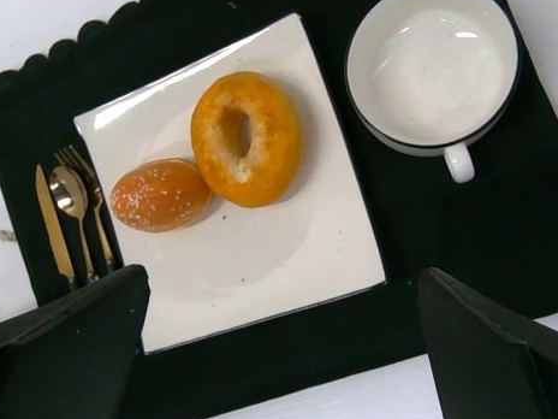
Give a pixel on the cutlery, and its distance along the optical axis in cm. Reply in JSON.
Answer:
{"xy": [73, 214], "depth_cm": 43.0}

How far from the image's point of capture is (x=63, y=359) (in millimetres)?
102

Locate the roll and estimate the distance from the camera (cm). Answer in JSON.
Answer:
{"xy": [159, 195], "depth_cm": 35.3}

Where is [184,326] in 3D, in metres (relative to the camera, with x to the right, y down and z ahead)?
(-0.076, 0.095, 0.384)

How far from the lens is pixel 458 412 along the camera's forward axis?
0.107 meters

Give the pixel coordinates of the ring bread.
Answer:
(271, 148)

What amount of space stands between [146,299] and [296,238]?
0.703 ft

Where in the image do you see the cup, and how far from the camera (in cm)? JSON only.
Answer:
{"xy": [433, 69], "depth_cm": 32.5}

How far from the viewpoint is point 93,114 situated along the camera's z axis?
1.336ft

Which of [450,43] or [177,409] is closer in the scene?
[450,43]

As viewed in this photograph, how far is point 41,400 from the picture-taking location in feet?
0.307

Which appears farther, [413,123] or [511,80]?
[413,123]

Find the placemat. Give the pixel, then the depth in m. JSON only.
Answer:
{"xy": [529, 208], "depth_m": 0.310}

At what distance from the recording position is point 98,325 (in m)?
0.118

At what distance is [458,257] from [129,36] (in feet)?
1.083

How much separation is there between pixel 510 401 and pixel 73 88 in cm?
44.7

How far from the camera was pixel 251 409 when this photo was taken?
386 millimetres

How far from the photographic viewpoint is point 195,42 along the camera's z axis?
0.397 meters

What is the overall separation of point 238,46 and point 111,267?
21.8cm

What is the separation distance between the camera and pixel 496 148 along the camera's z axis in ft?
1.047

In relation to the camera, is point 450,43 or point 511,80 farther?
point 450,43

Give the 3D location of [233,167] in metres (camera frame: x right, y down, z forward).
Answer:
(-0.032, -0.030, 0.344)

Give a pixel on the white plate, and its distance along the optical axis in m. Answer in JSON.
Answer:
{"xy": [266, 258], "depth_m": 0.368}
